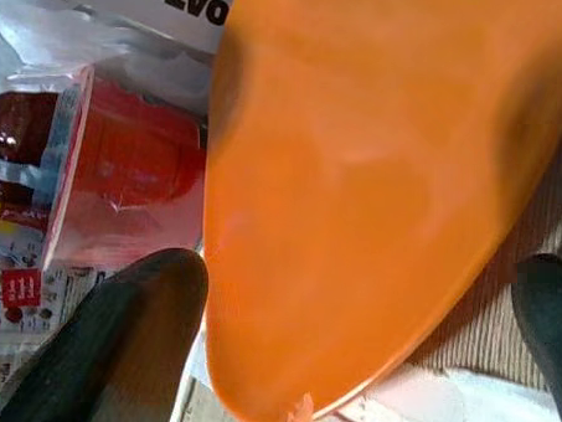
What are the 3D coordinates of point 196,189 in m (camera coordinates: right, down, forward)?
(-0.049, -0.013, 0.304)

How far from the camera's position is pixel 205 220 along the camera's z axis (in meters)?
0.266

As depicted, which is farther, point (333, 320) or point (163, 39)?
point (163, 39)

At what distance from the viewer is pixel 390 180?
146 millimetres

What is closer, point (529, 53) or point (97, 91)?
point (529, 53)

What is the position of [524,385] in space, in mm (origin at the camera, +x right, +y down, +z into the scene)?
(50, 36, 100)

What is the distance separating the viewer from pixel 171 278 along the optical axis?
0.296 ft

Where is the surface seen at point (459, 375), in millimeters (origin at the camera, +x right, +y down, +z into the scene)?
(42, 39, 116)

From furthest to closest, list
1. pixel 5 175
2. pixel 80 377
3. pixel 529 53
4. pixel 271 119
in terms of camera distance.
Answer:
pixel 5 175
pixel 271 119
pixel 529 53
pixel 80 377

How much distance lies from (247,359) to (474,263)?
0.364ft

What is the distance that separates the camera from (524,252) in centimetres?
10.6

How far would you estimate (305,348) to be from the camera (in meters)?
0.163

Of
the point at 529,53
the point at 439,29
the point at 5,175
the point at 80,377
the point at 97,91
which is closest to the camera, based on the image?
the point at 80,377

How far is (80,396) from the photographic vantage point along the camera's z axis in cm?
6.2

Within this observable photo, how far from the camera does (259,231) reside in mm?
222

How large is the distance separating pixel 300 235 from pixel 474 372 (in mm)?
91

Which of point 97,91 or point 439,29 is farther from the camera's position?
point 97,91

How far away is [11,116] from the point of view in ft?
1.196

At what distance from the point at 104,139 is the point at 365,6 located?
0.160 metres

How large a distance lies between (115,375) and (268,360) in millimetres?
118

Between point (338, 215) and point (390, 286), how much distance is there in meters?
0.039

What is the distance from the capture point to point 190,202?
0.303 meters

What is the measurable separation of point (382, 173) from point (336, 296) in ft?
0.135
